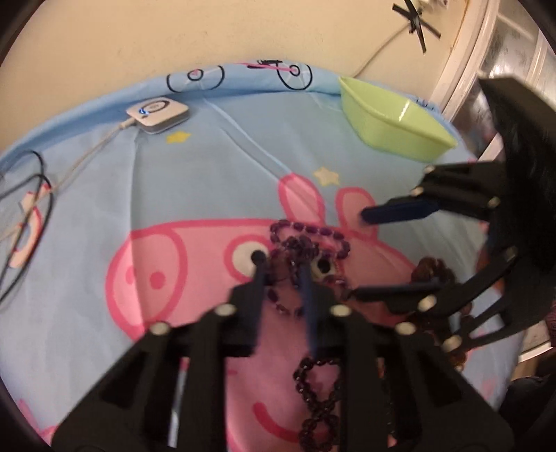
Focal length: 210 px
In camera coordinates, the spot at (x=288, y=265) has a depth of 0.13 m.
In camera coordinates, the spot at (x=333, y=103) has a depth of 0.32 m.
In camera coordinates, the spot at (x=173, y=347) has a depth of 0.06 m.
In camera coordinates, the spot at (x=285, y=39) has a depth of 0.26 m.
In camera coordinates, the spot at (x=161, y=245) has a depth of 0.13 m.
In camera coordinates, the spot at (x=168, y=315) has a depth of 0.10 m.
